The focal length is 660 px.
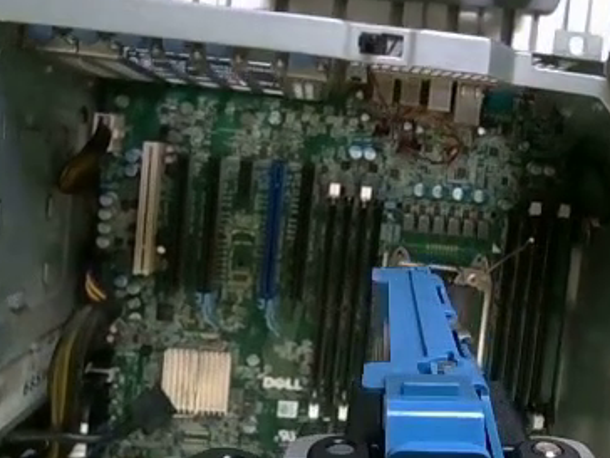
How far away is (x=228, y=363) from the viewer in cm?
45.5

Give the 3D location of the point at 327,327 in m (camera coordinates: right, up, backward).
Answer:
(0.017, -0.068, -0.458)

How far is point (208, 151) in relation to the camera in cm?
44.9

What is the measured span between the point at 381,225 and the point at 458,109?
0.309ft

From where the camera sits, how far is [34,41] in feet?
1.090

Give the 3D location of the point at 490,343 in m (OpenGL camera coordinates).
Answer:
(0.131, -0.081, -0.456)

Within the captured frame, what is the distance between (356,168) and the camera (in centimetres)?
44.6

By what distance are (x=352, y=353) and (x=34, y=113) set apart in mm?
248

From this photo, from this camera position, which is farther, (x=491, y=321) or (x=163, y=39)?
(x=491, y=321)

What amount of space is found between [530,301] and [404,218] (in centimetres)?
10.8

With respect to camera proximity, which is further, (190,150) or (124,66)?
(190,150)

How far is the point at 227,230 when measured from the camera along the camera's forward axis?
0.454 metres

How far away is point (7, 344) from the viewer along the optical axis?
36.0 centimetres

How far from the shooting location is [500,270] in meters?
0.452

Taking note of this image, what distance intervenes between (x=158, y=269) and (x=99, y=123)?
0.103 m

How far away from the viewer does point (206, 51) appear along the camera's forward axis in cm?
32.7

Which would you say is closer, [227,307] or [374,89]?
[374,89]

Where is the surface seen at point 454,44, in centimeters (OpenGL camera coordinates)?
(6.8, 8.3, -29.1)

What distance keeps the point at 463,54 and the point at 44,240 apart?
0.838ft

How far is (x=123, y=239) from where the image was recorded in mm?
454

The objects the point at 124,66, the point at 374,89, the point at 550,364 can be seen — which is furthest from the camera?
the point at 550,364

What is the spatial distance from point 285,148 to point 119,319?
161 mm

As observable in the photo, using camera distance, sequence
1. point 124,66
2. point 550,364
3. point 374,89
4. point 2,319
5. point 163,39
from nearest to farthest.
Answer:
point 163,39 → point 2,319 → point 124,66 → point 374,89 → point 550,364
